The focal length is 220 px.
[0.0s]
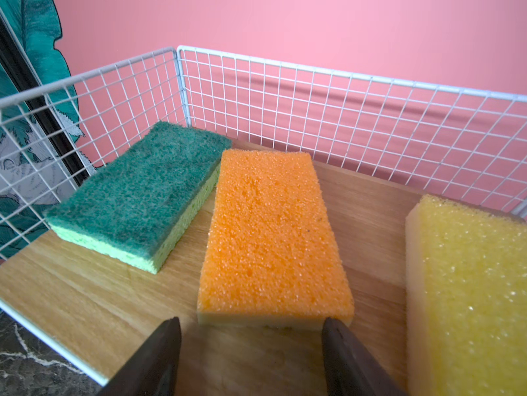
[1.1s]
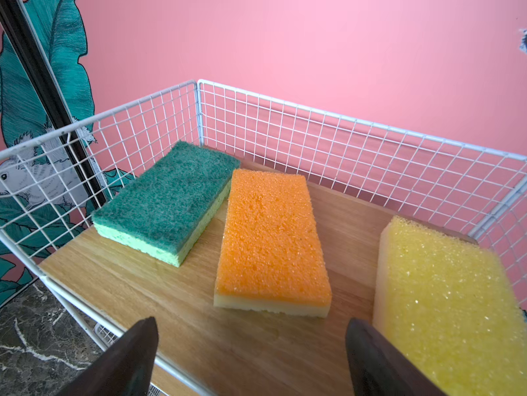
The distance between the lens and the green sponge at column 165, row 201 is 165 mm.
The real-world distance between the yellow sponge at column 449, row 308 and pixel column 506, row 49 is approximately 266 mm.
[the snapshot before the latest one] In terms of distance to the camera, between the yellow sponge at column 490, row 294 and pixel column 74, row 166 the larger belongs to pixel column 74, row 166.
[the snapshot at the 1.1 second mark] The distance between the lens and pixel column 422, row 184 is 331 mm.
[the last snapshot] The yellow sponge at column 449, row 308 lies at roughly 128 mm from the camera.
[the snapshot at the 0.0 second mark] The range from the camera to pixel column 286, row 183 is 143 mm.
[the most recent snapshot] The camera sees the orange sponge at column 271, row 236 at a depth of 152 mm.
